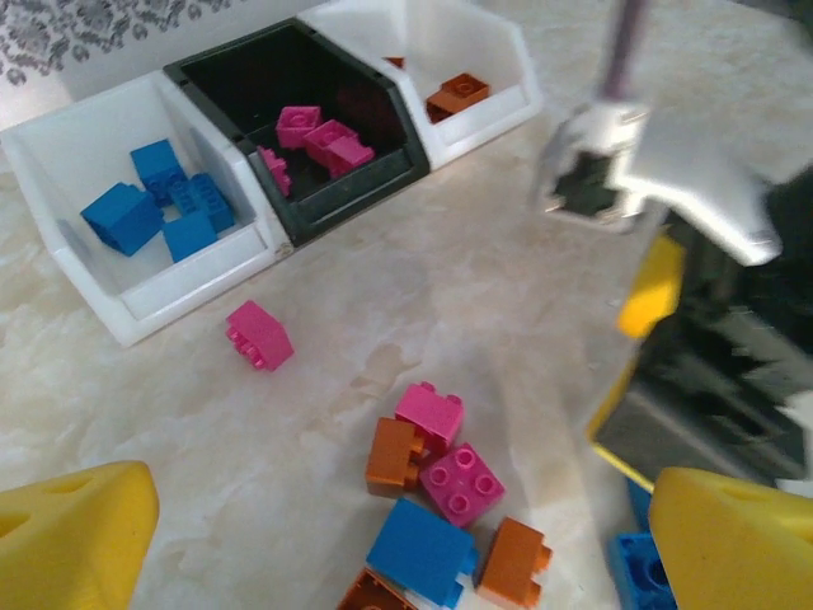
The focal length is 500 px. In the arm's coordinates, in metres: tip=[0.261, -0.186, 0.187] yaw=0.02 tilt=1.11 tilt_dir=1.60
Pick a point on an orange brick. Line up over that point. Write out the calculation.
Orange brick: at (365, 585)
Going straight down, the gripper lands at: (411, 600)
Gap right in the image ≈ -0.021 m
Gap up in the image ≈ 0.007 m
Image right, in the arm's axes = (cos(yaw), sin(yaw)) = (cos(0.02), sin(0.02)) = (1.000, 0.020)
Image up, in the arm's axes = (-sin(yaw), cos(yaw)) = (-0.020, 1.000)
Move = gap right × image right + gap up × image up = -0.021 × (1.000, 0.020) + 0.007 × (-0.020, 1.000) = (-0.021, 0.007) m
Target = tip + move = (0.261, -0.186) + (-0.021, 0.007) = (0.240, -0.179) m
Length of the move = √((-0.021)² + 0.007²) = 0.022 m
Lined up already (within 0.02 m)? 0.022 ≥ 0.02, so no
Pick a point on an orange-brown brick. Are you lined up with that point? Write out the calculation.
Orange-brown brick: at (517, 555)
Going straight down, the gripper lands at: (411, 600)
Gap right in the image ≈ 0.046 m
Gap up in the image ≈ 0.017 m
Image right, in the arm's axes = (cos(yaw), sin(yaw)) = (cos(0.02), sin(0.02)) = (1.000, 0.020)
Image up, in the arm's axes = (-sin(yaw), cos(yaw)) = (-0.020, 1.000)
Move = gap right × image right + gap up × image up = 0.046 × (1.000, 0.020) + 0.017 × (-0.020, 1.000) = (0.046, 0.018) m
Target = tip + move = (0.261, -0.186) + (0.046, 0.018) = (0.307, -0.168) m
Length of the move = √(0.046² + 0.018²) = 0.049 m
Lined up (within 0.02 m)? 0.049 ≥ 0.02, so no
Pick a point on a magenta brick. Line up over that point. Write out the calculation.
Magenta brick: at (459, 482)
Going straight down, the gripper lands at: (411, 600)
Gap right in the image ≈ 0.024 m
Gap up in the image ≈ 0.054 m
Image right, in the arm's axes = (cos(yaw), sin(yaw)) = (cos(0.02), sin(0.02)) = (1.000, 0.020)
Image up, in the arm's axes = (-sin(yaw), cos(yaw)) = (-0.020, 1.000)
Move = gap right × image right + gap up × image up = 0.024 × (1.000, 0.020) + 0.054 × (-0.020, 1.000) = (0.023, 0.054) m
Target = tip + move = (0.261, -0.186) + (0.023, 0.054) = (0.284, -0.132) m
Length of the move = √(0.023² + 0.054²) = 0.059 m
Lined up already (within 0.02 m)? 0.059 ≥ 0.02, so no
